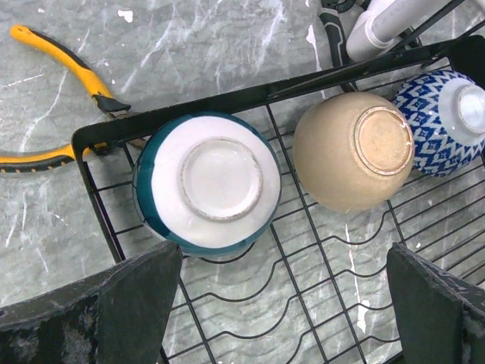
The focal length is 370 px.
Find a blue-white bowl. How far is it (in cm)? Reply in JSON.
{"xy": [444, 103], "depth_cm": 35.9}
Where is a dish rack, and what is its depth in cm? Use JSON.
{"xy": [278, 341], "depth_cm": 35.0}
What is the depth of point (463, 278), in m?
0.444
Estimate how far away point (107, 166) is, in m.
0.306
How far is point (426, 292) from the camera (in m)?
0.102
